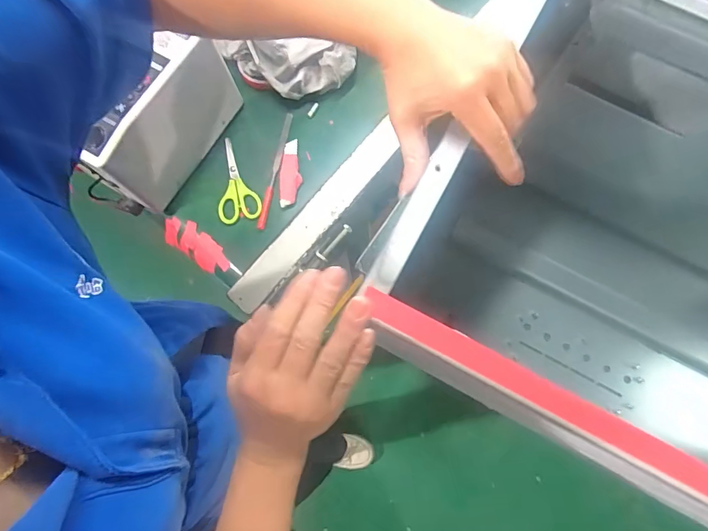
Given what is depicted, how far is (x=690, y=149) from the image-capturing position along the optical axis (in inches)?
16.40

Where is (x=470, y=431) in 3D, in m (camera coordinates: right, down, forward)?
(0.351, 0.501, 1.278)

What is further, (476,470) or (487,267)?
(476,470)

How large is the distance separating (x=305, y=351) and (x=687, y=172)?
17.31 inches

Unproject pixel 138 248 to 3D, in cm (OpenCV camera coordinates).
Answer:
(-32.1, -2.6, 63.2)

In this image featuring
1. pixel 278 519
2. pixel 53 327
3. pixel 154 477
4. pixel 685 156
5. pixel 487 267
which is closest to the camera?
pixel 53 327

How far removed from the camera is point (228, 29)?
0.960 ft

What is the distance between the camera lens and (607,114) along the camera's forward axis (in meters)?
0.420

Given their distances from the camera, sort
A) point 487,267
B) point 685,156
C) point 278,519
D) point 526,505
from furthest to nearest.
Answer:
point 526,505 → point 487,267 → point 685,156 → point 278,519

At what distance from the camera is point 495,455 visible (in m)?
1.235

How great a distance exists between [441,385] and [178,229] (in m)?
0.931

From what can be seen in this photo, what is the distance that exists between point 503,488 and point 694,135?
3.603ft

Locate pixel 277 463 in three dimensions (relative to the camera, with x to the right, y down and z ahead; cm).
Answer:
(-5.2, 13.4, 28.8)

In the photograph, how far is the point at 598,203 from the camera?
21.34 inches

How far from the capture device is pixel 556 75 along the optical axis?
398 mm

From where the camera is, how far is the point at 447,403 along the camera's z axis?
1.247 m

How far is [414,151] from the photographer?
0.277m

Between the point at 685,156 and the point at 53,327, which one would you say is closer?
the point at 53,327

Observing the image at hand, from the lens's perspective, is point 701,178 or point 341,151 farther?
point 341,151

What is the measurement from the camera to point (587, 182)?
517mm

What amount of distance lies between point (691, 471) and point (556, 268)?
341 mm

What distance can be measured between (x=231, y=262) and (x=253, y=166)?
0.141m

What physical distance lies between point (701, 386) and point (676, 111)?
38.7 cm
